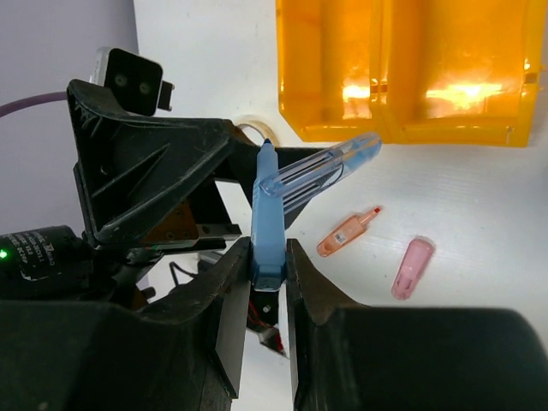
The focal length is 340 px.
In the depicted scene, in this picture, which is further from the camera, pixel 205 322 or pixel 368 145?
pixel 368 145

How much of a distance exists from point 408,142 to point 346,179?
0.346ft

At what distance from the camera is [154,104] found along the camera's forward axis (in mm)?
257

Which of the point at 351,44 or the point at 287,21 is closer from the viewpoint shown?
the point at 287,21

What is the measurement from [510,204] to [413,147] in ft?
0.373

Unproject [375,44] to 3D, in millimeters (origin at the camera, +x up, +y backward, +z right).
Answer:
(146, -309, 87)

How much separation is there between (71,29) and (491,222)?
0.732m

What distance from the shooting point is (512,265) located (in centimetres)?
34.8

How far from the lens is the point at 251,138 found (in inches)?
20.57

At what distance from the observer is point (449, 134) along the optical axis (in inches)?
12.68

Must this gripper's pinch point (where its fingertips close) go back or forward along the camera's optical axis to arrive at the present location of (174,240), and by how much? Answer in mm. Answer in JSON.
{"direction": "forward", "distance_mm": 36}

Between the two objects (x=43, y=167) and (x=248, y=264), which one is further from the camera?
(x=43, y=167)

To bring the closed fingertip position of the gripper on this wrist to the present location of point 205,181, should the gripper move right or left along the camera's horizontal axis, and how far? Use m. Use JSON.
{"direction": "left", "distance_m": 0.047}

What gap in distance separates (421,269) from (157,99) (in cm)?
34.1

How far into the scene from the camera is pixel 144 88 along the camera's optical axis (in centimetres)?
24.9

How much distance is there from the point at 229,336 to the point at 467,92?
34.6cm

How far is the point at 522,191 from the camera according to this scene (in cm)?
32.8

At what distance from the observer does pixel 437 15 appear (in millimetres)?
338

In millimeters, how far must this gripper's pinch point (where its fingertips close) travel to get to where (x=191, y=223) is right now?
69

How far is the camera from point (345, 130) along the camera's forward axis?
385 millimetres

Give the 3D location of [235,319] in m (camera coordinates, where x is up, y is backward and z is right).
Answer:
(-0.040, -0.115, -0.016)

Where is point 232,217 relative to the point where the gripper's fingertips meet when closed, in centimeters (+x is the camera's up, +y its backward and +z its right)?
(-0.6, -44.4, -8.0)

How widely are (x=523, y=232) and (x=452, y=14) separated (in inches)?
9.06

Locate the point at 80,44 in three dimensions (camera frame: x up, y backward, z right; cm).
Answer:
(29.3, -61.7, -37.4)

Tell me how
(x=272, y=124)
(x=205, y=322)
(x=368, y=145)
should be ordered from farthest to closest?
(x=272, y=124) > (x=368, y=145) > (x=205, y=322)

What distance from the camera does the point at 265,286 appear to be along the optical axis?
132 mm

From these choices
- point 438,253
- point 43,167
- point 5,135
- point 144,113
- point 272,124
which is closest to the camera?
point 144,113
